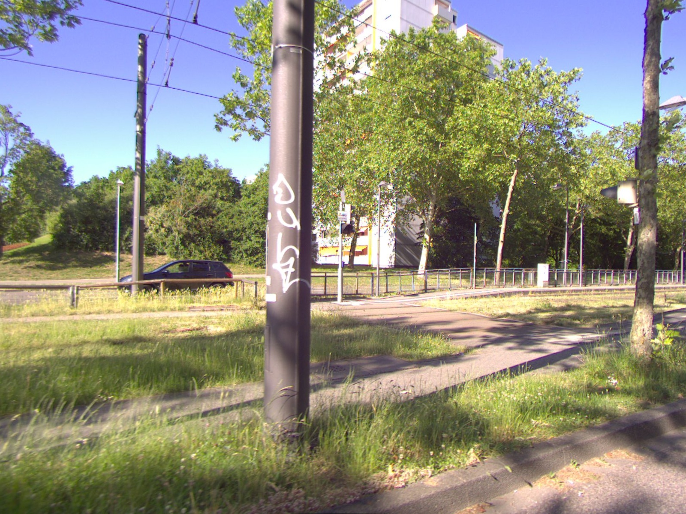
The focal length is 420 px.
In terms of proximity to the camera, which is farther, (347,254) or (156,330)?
(347,254)

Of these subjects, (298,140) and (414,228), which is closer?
(298,140)

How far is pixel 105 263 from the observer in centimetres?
3302

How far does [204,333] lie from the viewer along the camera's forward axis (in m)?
7.82

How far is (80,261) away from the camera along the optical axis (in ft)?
107

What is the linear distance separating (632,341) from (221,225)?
36.1 metres

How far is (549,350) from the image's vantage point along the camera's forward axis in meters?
6.60

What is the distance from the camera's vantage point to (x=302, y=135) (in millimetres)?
2943

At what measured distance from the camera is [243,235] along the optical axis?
38310 mm

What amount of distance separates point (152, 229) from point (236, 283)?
25735 millimetres

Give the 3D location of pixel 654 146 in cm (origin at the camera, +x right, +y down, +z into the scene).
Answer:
(401, -137, 548)

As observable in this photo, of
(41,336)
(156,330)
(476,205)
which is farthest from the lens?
(476,205)

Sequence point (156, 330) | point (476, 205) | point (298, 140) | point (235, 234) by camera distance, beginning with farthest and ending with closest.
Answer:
point (476, 205), point (235, 234), point (156, 330), point (298, 140)

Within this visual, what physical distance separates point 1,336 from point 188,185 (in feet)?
115

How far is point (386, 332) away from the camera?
7.33 m

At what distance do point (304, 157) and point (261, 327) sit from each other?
6.16 metres

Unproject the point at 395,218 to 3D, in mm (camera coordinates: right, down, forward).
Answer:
(6718, -4724, 53455)

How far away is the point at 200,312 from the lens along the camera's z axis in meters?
10.8

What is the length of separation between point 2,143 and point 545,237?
208ft

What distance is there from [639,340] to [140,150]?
45.1 ft

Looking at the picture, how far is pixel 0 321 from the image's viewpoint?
852cm

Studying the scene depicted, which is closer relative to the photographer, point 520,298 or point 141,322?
point 141,322

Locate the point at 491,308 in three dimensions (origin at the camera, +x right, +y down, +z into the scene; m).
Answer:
(4.38, 1.45, 12.48)
